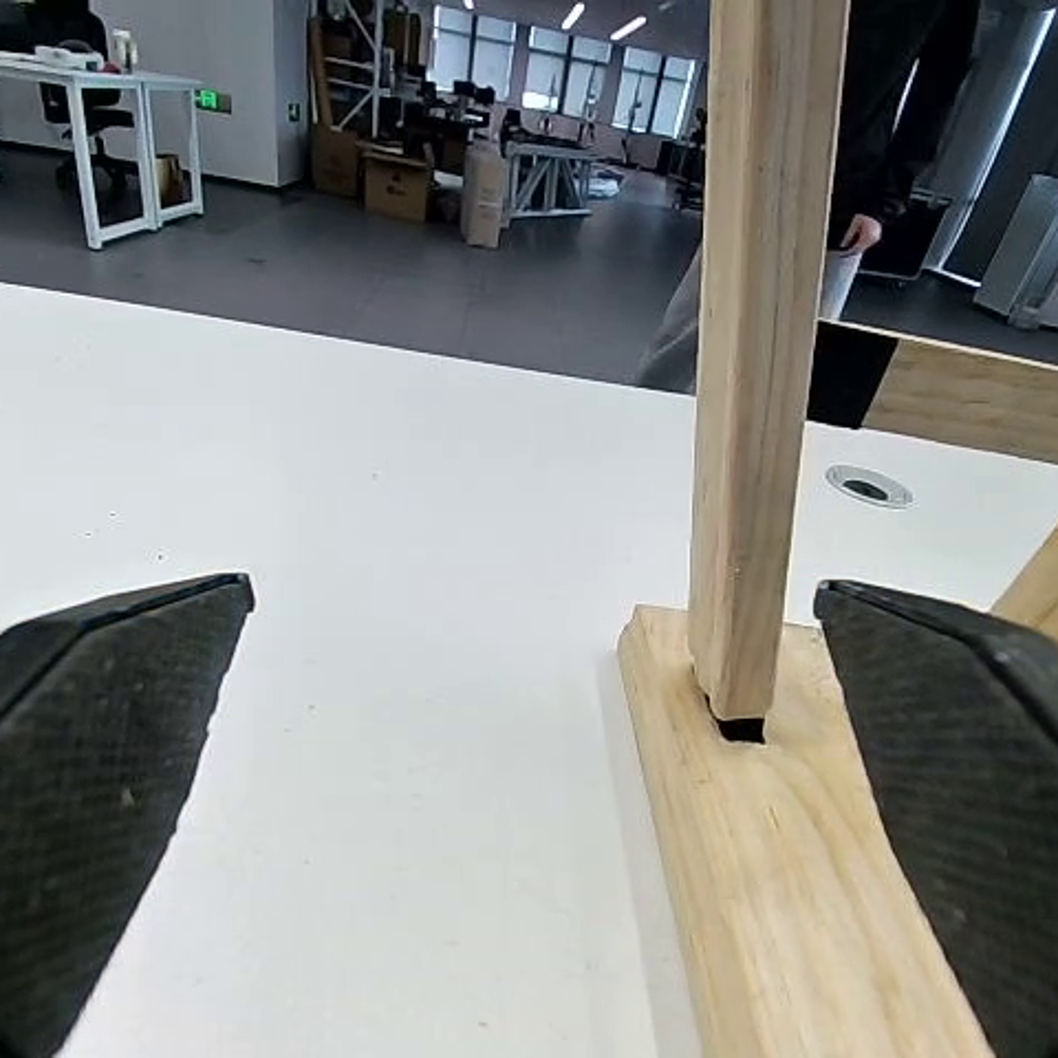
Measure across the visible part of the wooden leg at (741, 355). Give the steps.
True size ≈ 2.9 cm
Edges: (701, 353), (809, 361)
Apparent size = sqrt((809 - 701)^2 + (361 - 353)^2) = 108 px
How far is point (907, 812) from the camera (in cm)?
7.6
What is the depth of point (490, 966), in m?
0.17
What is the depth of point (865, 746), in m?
0.09
